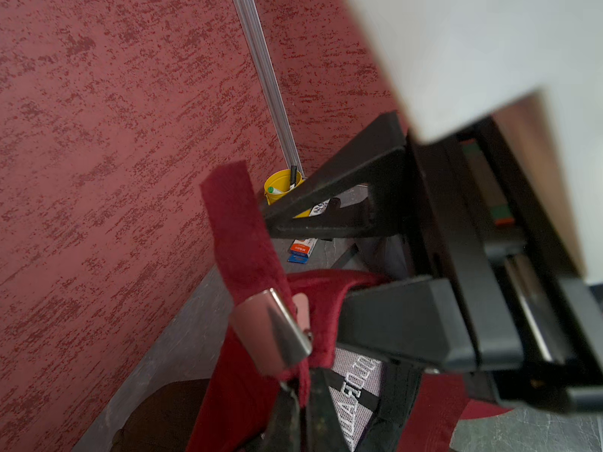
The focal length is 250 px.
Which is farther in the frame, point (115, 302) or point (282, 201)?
point (115, 302)

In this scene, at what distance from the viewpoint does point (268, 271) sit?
0.233ft

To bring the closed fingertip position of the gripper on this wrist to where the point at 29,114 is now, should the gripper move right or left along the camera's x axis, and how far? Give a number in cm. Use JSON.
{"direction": "left", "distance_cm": 36.5}

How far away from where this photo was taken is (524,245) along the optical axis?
7.6 cm

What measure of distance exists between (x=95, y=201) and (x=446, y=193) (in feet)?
1.690

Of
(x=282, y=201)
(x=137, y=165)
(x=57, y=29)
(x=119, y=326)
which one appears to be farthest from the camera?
(x=119, y=326)

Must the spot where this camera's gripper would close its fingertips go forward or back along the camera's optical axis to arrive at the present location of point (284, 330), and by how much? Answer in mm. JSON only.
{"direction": "back", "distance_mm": 24}

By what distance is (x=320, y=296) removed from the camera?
0.090 m

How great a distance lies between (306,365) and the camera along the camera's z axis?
7.7cm

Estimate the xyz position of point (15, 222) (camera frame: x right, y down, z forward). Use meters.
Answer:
(-0.392, -0.005, 0.349)

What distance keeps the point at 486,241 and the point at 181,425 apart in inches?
16.24

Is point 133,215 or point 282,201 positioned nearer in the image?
point 282,201

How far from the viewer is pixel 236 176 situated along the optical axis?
0.236 ft

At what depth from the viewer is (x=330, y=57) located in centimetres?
58.3

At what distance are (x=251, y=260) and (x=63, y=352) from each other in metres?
0.558

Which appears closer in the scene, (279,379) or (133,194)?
(279,379)

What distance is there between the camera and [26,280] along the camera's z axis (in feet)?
1.219

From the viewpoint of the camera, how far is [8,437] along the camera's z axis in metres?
0.393

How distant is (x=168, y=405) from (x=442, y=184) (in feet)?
1.425

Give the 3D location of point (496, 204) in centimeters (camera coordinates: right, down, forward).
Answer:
(6.3, -0.6, 8.2)

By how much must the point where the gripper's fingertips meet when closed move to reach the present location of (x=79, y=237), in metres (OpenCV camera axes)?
(-0.361, -0.032, 0.318)

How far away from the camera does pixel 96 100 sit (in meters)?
0.397

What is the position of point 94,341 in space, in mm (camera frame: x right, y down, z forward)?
(-377, 197, 464)

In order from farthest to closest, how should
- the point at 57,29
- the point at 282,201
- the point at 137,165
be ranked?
1. the point at 137,165
2. the point at 57,29
3. the point at 282,201

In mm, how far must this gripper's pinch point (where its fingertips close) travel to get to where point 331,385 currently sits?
169

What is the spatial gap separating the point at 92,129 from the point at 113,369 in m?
0.423

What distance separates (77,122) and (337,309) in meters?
0.489
